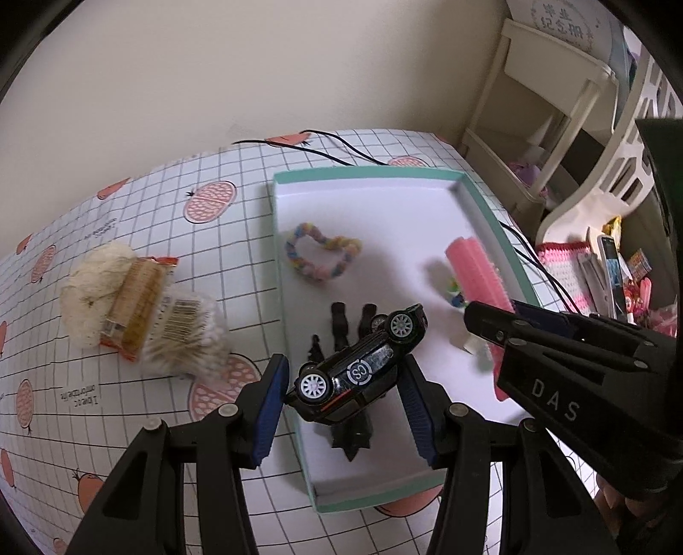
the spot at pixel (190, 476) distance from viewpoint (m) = 0.136
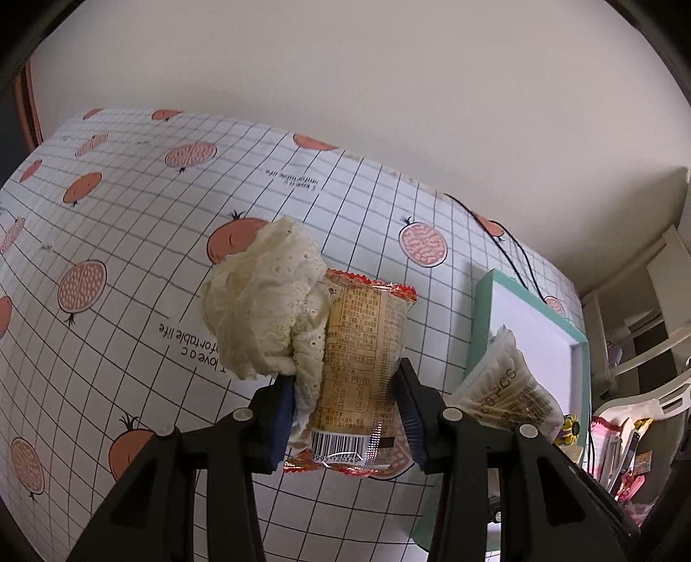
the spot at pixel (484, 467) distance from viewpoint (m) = 0.051
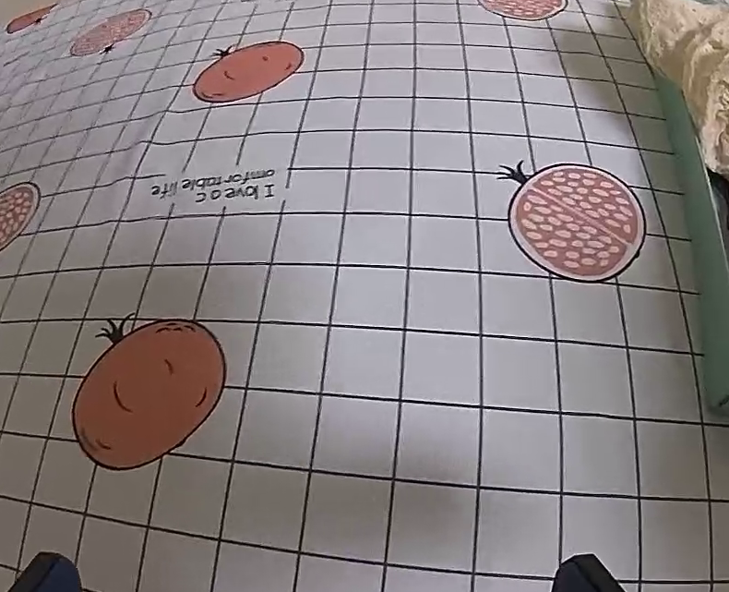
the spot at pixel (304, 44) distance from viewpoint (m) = 0.343
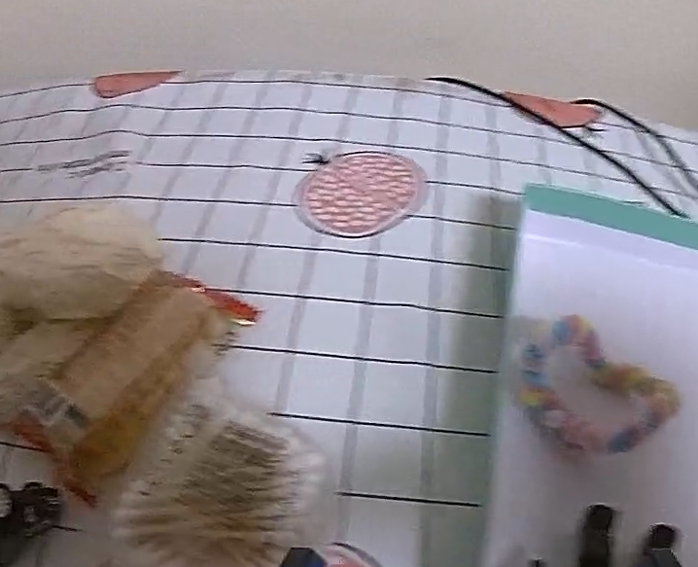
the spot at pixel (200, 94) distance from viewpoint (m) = 0.380
